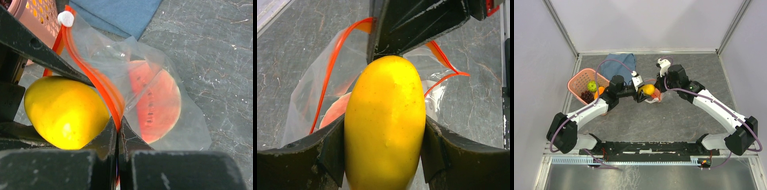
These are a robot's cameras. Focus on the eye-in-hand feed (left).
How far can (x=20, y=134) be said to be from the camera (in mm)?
145

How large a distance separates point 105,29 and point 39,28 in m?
0.143

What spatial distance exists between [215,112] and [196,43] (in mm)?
148

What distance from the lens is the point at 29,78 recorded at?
0.417 m

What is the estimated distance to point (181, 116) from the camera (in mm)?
353

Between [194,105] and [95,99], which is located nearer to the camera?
[95,99]

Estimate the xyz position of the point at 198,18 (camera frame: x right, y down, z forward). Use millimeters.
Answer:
(154, -164, 378)

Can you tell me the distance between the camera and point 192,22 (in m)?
0.378

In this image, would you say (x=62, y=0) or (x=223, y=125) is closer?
(x=223, y=125)

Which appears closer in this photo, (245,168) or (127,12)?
(245,168)

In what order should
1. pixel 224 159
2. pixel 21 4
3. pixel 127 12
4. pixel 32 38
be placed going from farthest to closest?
pixel 127 12 → pixel 21 4 → pixel 32 38 → pixel 224 159

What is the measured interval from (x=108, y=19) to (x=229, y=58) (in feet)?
0.884

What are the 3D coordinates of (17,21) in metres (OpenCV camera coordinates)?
(-0.075, -0.050, 0.116)

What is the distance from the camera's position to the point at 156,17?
39.1 centimetres

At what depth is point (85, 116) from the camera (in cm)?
12.9

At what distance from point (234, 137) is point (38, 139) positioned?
34.0cm

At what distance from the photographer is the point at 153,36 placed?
38.6 cm

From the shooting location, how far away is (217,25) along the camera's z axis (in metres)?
0.369

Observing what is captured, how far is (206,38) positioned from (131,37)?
6.20 inches

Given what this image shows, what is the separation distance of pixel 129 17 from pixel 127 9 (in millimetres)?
21

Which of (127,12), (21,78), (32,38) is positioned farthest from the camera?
(21,78)

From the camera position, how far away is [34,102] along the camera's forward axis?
141 millimetres

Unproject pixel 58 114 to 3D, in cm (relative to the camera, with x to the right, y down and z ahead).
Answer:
(-5.1, 1.4, 12.7)
